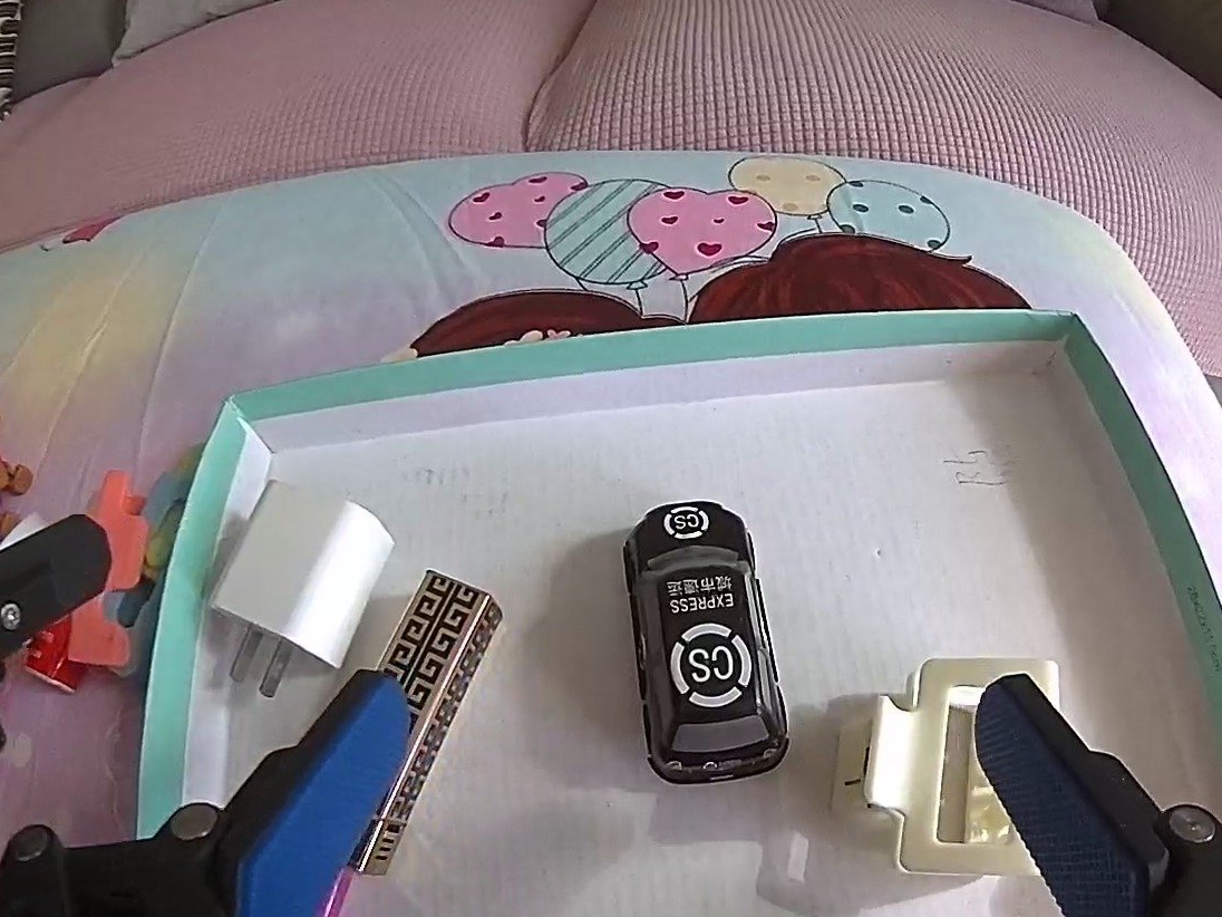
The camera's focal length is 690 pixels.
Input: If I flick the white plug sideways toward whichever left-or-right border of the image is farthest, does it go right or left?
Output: right
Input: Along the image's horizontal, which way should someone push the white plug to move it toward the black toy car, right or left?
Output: right
